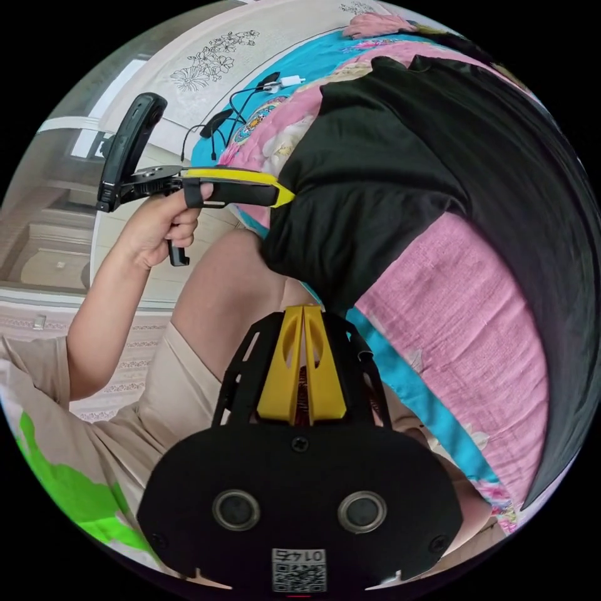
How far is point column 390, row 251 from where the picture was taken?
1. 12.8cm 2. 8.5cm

1

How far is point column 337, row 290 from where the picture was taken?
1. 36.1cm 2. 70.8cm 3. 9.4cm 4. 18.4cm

4

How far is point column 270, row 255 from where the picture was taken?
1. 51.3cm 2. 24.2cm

2

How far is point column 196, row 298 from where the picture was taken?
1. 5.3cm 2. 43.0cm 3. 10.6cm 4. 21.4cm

4

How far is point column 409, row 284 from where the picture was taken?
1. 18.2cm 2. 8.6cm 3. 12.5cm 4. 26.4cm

3

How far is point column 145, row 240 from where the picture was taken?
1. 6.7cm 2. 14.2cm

2

